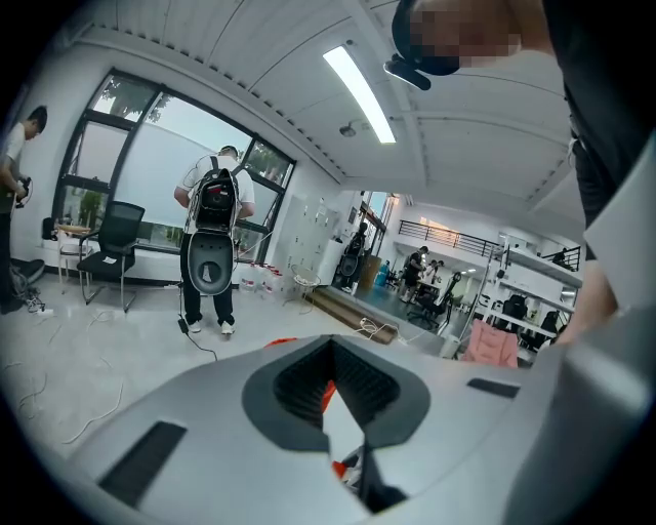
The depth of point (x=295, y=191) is 2.62 m.
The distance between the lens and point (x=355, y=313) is 2.57 m.
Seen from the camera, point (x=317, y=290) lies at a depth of 3.15 m.
